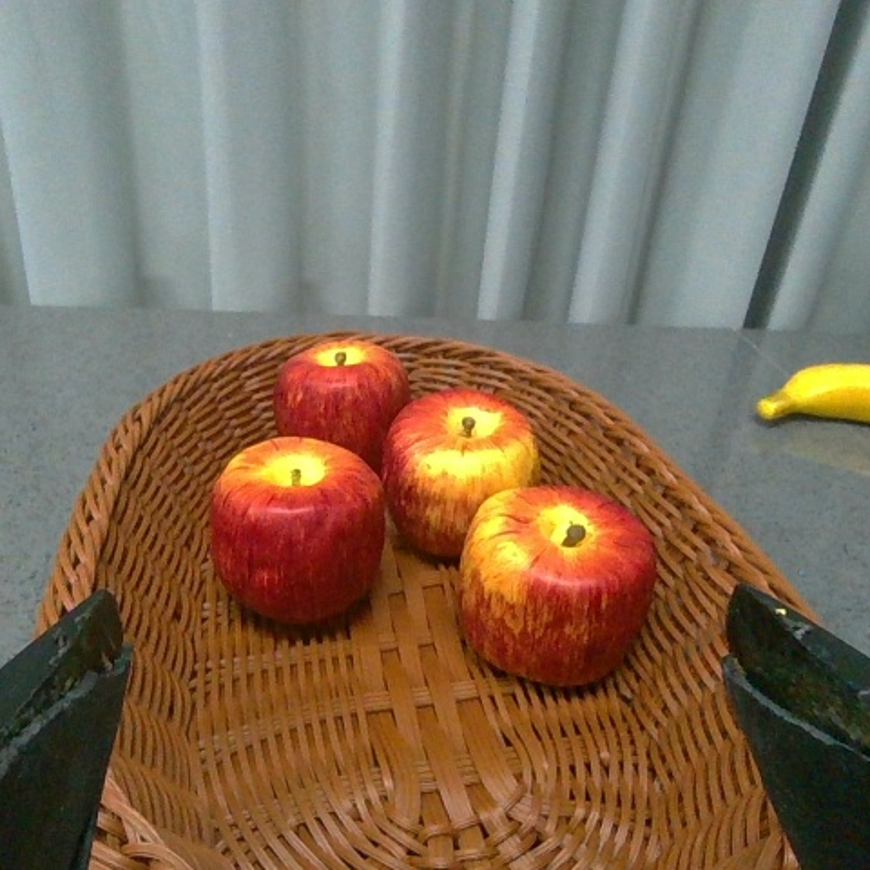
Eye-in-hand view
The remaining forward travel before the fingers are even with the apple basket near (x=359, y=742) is 8.6 centimeters.
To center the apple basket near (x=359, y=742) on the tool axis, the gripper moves 0.4 centimeters left and 14.2 centimeters down.
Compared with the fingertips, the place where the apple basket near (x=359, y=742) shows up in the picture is lower.
